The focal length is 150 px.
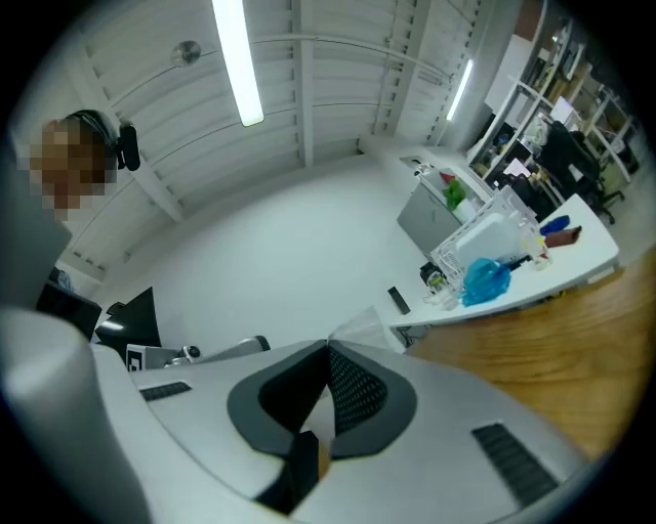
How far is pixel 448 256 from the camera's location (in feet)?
2.036

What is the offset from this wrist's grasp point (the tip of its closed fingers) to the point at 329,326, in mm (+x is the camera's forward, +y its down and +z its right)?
(943, 418, 30)

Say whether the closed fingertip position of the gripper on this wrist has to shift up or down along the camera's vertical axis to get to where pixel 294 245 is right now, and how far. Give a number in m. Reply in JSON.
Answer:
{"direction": "up", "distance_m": 0.190}

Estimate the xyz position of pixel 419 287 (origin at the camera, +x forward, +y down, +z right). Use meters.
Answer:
(1.179, 0.221, 0.786)

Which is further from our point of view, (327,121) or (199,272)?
(327,121)

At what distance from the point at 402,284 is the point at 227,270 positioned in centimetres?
148.0

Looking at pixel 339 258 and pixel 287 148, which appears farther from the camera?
pixel 287 148

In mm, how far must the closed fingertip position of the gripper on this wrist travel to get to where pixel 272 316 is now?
1094

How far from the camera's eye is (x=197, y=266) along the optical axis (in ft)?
3.936

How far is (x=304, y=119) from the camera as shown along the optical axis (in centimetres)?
120.6

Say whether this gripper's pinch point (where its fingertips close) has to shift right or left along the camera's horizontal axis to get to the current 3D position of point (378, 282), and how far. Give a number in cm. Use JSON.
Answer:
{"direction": "right", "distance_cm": 42.4}

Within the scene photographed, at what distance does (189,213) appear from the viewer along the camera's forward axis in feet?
4.803

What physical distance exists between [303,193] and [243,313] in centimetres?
128.8

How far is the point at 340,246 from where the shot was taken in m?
1.316

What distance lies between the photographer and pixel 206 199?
1.523 m

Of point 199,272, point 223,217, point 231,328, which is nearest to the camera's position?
point 231,328

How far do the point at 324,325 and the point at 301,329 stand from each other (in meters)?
0.162

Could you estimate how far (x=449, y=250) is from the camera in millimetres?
606

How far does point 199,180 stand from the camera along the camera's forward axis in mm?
1293

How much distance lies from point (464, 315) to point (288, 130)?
6.962ft

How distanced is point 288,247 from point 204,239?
906 millimetres

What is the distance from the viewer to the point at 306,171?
5.703 ft

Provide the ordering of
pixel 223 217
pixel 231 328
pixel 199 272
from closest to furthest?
pixel 231 328, pixel 199 272, pixel 223 217

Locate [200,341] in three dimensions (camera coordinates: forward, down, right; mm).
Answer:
(944, 640, -999)

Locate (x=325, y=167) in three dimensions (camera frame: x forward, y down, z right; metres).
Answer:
(1.780, -1.186, -0.011)

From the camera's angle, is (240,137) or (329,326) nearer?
(329,326)

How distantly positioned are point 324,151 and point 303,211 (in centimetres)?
110.6
